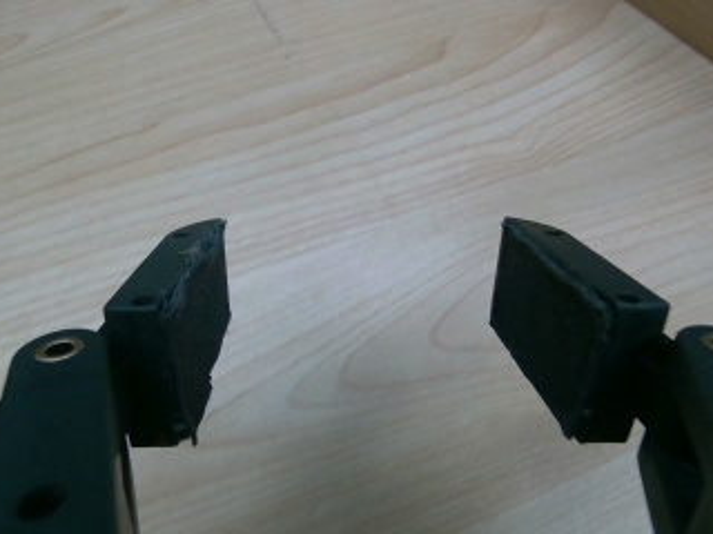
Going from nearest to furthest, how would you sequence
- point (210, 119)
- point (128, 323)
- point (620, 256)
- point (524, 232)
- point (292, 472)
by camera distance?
point (128, 323)
point (524, 232)
point (292, 472)
point (620, 256)
point (210, 119)

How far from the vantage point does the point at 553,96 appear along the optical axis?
202 millimetres

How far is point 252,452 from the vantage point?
12.7 cm

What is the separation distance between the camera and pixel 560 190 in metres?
0.17

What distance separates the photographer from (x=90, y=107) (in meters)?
0.20

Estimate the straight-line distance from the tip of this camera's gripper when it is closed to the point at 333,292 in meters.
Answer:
0.04

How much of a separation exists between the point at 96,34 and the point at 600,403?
0.852 ft

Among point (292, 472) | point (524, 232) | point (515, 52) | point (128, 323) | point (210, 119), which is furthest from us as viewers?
point (515, 52)

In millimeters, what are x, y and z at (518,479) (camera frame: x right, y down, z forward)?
(41, 54, 125)

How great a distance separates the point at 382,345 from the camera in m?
0.14

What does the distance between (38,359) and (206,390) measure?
0.03m

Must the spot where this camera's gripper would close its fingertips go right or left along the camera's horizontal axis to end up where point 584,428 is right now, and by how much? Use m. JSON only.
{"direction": "right", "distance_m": 0.033}

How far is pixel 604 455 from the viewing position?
5.05 inches

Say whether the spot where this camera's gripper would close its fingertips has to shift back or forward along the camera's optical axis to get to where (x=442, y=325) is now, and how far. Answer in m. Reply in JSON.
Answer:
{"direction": "forward", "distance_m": 0.035}

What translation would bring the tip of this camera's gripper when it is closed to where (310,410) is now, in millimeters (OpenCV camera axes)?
(-16, 38, 22)

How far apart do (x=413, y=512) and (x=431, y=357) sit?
0.04 meters

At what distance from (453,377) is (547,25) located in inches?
7.07

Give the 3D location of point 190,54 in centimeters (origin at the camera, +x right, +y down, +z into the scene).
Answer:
(-7.7, -9.8, 21.8)

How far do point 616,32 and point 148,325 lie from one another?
243 mm

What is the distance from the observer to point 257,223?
0.17 meters

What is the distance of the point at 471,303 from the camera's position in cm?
15.1

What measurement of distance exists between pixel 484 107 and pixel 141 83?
0.15m

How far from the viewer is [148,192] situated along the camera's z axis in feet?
0.57

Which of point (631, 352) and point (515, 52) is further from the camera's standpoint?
point (515, 52)

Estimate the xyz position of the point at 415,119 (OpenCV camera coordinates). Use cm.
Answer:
(2.3, -5.9, 19.5)

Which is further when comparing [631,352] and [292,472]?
[292,472]

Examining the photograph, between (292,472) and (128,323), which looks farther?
(292,472)
